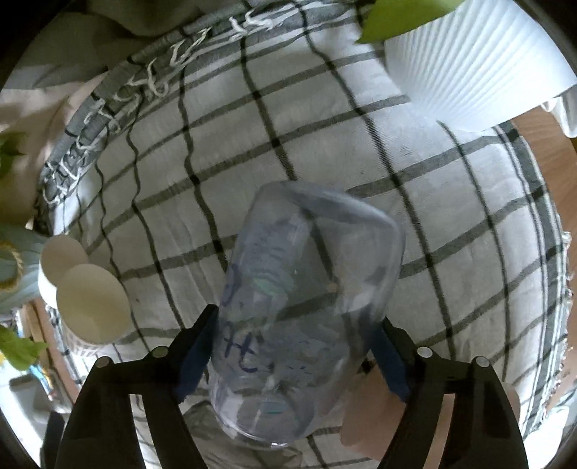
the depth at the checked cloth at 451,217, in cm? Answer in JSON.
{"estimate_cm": 11.6}
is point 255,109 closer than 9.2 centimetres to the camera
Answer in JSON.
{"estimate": false}
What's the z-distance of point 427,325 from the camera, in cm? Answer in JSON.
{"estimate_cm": 11.7}
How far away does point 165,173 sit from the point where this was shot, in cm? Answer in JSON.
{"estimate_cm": 15.0}
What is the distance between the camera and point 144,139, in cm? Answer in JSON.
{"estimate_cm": 15.5}
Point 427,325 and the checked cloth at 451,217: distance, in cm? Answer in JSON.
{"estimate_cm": 7.2}
